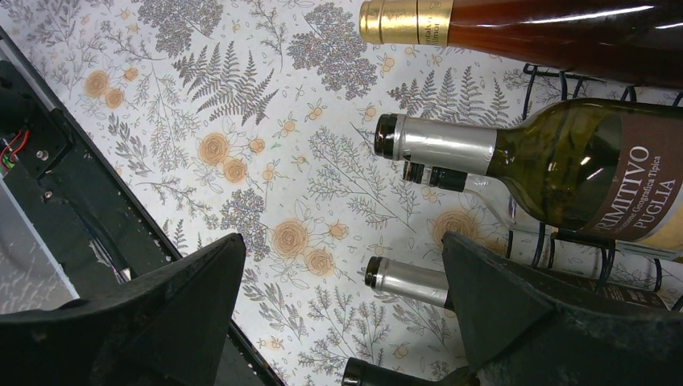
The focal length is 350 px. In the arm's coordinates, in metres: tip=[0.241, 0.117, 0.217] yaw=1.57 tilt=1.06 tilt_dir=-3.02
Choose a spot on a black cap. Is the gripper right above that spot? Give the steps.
Black cap: pixel (387, 120)
Spot straight below the gripper: (391, 250)
Error right in the picture ≈ 0.016 m
Error up in the picture ≈ 0.075 m
Picture right, in the arm's axes = (cos(yaw), sin(yaw)) = (cos(1.57), sin(1.57)) = (0.001, 1.000)
Picture up, in the arm's axes = (-sin(yaw), cos(yaw)) = (-1.000, 0.001)
Move = error right × picture right + error up × picture up = 0.016 × (0.001, 1.000) + 0.075 × (-1.000, 0.001) = (-0.075, 0.016) m
Target = tip + move = (0.241, 0.117) + (-0.075, 0.016) = (0.166, 0.133) m
Length of the move = √((-0.075)² + 0.016²) = 0.077 m
Lined up (within 0.02 m)? 0.077 ≥ 0.02, so no
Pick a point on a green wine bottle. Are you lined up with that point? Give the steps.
Green wine bottle: pixel (586, 162)
Spot straight below the gripper: (391, 250)
Error right in the picture ≈ 0.114 m
Error up in the picture ≈ 0.037 m
Picture right, in the arm's axes = (cos(yaw), sin(yaw)) = (cos(1.57), sin(1.57)) = (0.001, 1.000)
Picture up, in the arm's axes = (-sin(yaw), cos(yaw)) = (-1.000, 0.001)
Move = error right × picture right + error up × picture up = 0.114 × (0.001, 1.000) + 0.037 × (-1.000, 0.001) = (-0.037, 0.114) m
Target = tip + move = (0.241, 0.117) + (-0.037, 0.114) = (0.204, 0.231) m
Length of the move = √((-0.037)² + 0.114²) = 0.120 m
Lined up (within 0.02 m)? 0.120 ≥ 0.02, so no
